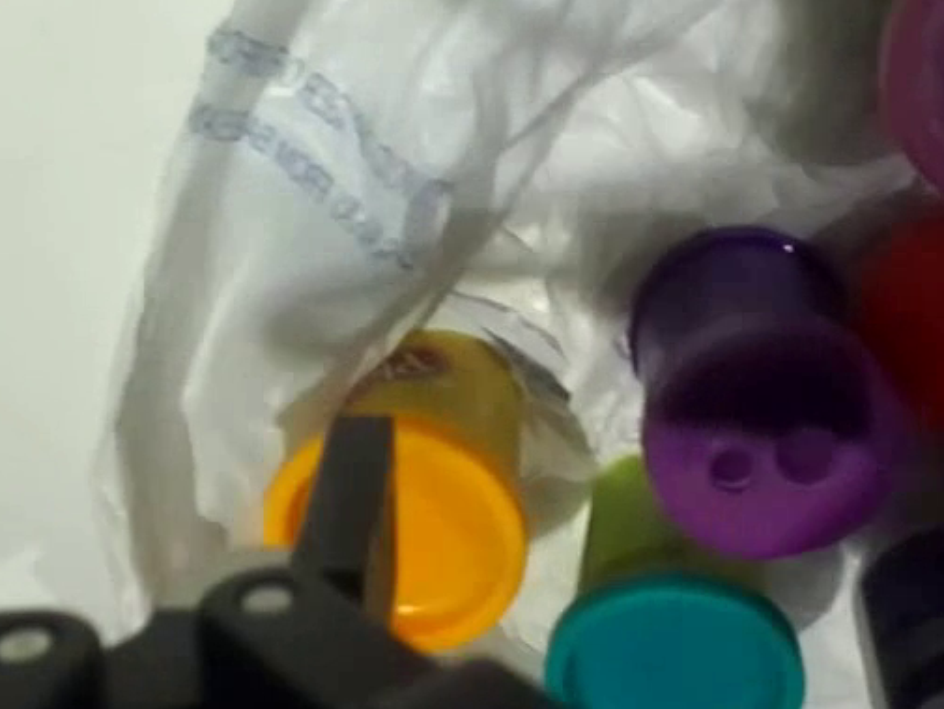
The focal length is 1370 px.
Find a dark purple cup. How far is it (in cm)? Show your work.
Location: (780, 442)
Opposite edges: (641, 448), (856, 342)
Apparent size = sqrt((856 - 641)^2 + (448 - 342)^2) = 240 px
Physical size: about 4.1 cm
Distance = focal length * physical size / apparent size = 1370 * 4.1 / 240 = 23.4 cm
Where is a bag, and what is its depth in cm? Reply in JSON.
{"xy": [541, 58], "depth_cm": 22.5}
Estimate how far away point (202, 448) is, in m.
0.25
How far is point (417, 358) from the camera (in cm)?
28.2
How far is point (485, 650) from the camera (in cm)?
31.9
